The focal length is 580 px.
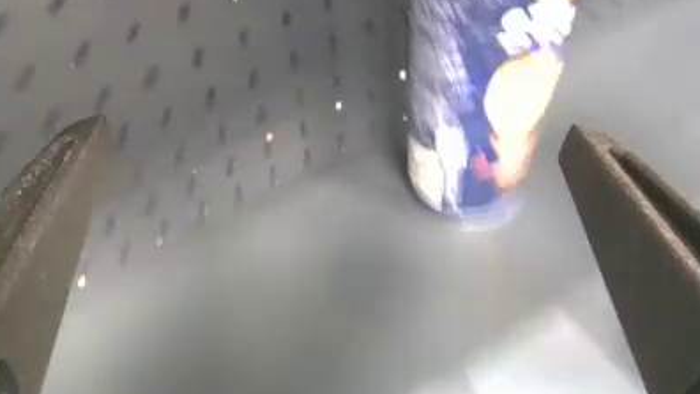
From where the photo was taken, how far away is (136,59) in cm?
24.8

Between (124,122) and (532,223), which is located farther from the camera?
(532,223)

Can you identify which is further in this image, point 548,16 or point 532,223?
point 532,223

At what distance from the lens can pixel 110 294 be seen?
0.31 metres

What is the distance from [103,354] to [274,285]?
0.10 m

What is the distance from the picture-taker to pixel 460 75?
0.27 metres

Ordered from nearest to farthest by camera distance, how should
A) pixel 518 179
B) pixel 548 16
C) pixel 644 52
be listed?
pixel 548 16 → pixel 518 179 → pixel 644 52

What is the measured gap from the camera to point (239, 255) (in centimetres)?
32.9

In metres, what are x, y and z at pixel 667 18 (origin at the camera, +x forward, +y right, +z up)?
(0.492, 0.257, 0.146)

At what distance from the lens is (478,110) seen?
0.29 meters

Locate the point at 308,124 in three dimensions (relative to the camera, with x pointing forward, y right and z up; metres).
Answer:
(0.336, -0.025, 0.043)

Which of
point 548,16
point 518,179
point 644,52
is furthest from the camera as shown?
point 644,52

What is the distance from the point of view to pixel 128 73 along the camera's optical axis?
25.0cm

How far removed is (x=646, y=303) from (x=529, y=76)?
0.20 meters

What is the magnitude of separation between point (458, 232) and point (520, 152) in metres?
0.06

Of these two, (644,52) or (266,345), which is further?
(644,52)

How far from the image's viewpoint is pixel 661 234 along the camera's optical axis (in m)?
0.10

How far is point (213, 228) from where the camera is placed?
0.34 metres

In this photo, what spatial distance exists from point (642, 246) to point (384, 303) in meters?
0.22

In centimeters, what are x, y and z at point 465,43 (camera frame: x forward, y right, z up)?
(26.2, 5.1, 6.9)

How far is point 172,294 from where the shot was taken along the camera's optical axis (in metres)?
0.31

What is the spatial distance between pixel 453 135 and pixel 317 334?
12.3 centimetres

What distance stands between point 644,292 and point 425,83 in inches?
7.94
